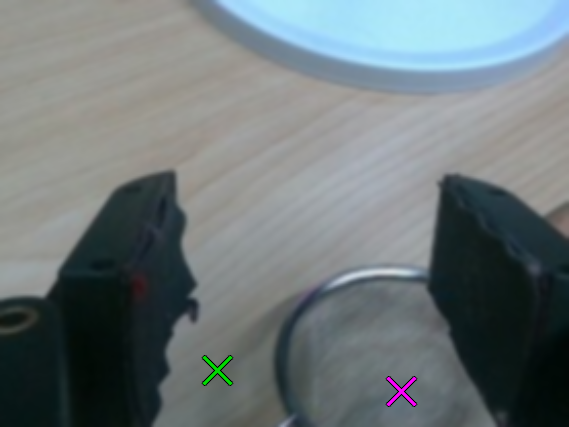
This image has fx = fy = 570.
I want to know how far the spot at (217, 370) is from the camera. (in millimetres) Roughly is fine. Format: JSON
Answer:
{"estimate_mm": 169}
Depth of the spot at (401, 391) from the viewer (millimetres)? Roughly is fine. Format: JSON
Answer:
{"estimate_mm": 169}
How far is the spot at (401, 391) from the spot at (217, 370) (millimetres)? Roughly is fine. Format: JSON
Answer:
{"estimate_mm": 54}
